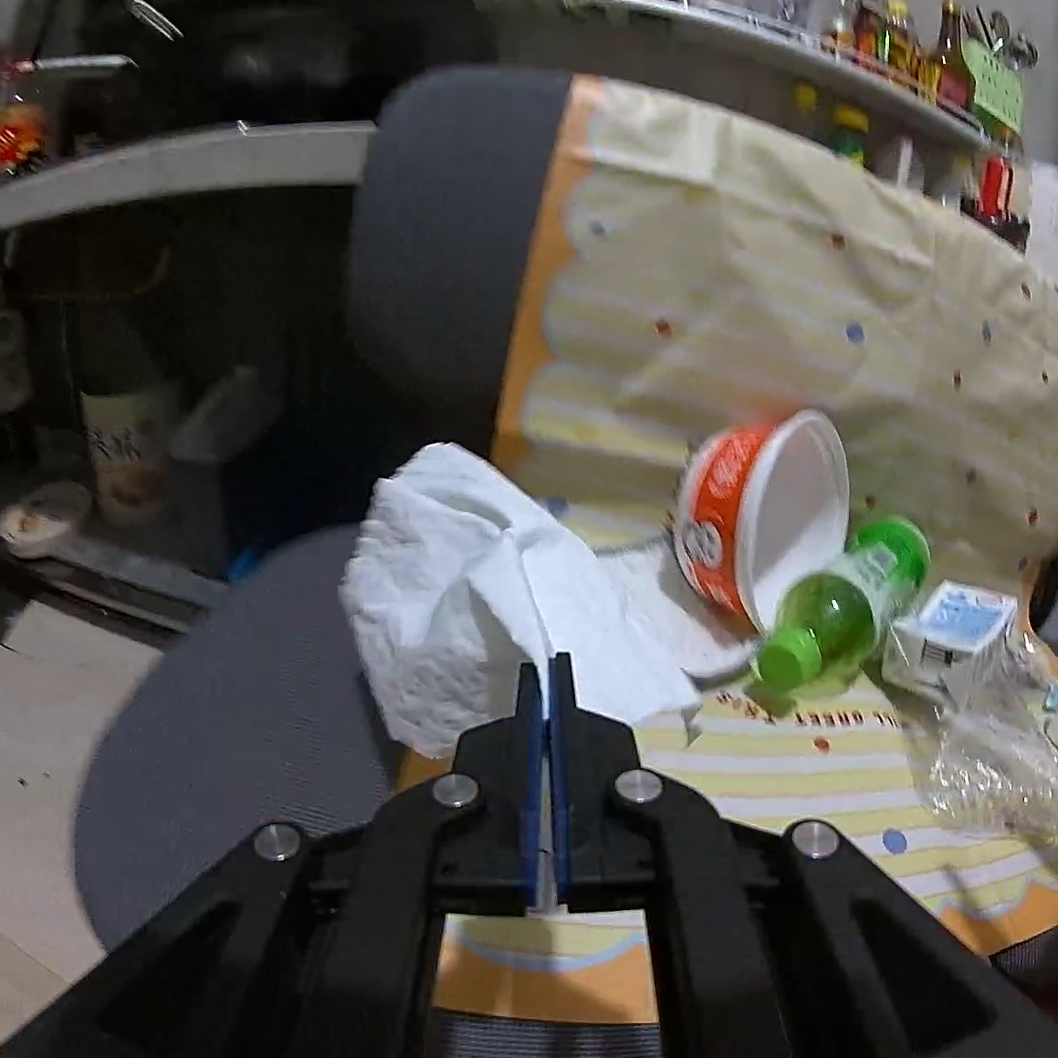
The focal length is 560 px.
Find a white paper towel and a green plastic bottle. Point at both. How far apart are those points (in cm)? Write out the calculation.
White paper towel: at (417, 605), depth ≈ 16.2 cm
Green plastic bottle: at (833, 618), depth ≈ 28.9 cm
Gap across the image ≈ 20.5 cm
Depth gap = 28.9 - 16.2 = 12.7 cm
Straight-line distance = √(gap across the image² + depth gap²) = √(20.5² + 12.7²) = 24.1 cm
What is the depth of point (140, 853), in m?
0.149
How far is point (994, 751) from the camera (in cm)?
23.7
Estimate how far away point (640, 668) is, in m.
0.146
